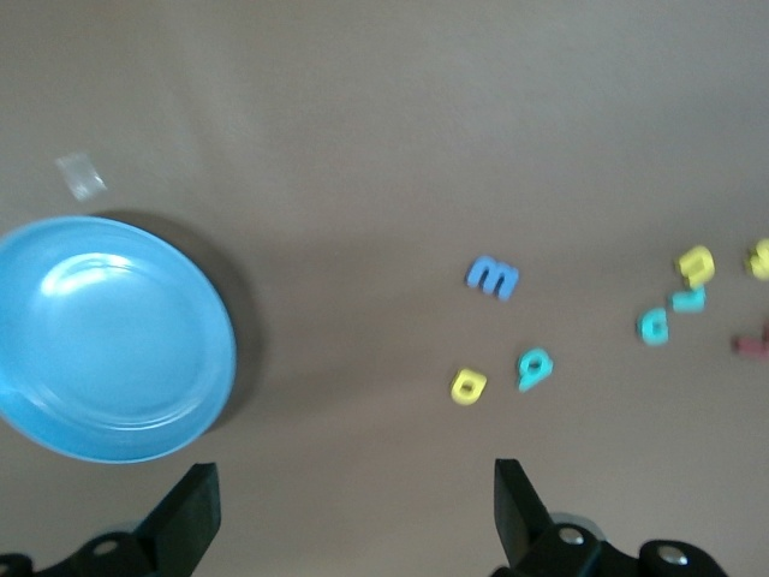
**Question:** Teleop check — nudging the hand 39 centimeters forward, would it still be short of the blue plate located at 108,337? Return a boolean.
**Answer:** False

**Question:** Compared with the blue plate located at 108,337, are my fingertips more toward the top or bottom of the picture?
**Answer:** Bottom

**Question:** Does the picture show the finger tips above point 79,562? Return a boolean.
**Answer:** True

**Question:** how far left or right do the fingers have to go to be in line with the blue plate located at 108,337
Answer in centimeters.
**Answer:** left 21.2

